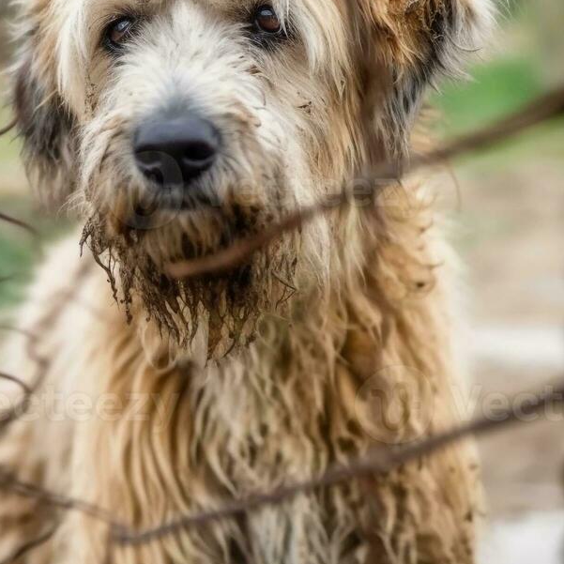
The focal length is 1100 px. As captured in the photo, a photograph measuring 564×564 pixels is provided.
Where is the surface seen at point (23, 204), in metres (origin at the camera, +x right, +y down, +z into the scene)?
(-1.83, -0.55, 7.73)

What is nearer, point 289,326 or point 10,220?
point 10,220

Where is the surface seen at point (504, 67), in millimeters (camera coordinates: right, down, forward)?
(2397, -2318, 11915)

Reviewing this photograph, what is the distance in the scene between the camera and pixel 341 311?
2594 mm

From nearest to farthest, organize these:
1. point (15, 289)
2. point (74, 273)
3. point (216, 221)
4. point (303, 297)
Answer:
point (216, 221) → point (303, 297) → point (74, 273) → point (15, 289)

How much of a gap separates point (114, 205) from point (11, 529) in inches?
58.4

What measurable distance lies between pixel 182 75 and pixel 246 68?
0.60 ft

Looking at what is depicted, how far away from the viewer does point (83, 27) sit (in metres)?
2.48

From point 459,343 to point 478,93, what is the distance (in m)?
8.50

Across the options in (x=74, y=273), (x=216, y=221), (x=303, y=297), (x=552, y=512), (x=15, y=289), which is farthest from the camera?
(x=15, y=289)

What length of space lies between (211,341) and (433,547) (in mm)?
728

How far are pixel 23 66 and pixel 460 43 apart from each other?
112 cm

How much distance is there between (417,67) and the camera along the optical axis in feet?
8.30

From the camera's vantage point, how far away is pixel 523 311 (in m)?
6.42

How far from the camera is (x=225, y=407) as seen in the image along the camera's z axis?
260cm

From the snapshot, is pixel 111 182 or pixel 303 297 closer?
pixel 111 182

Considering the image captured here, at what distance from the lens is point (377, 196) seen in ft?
8.43

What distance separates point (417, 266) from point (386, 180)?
1.02ft

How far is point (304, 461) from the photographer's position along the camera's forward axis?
101 inches

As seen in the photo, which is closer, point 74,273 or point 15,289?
point 74,273

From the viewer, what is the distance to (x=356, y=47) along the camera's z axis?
2493 millimetres

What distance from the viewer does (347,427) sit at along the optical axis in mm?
2568

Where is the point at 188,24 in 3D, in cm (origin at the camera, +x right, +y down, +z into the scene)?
(-20, -56, 235)
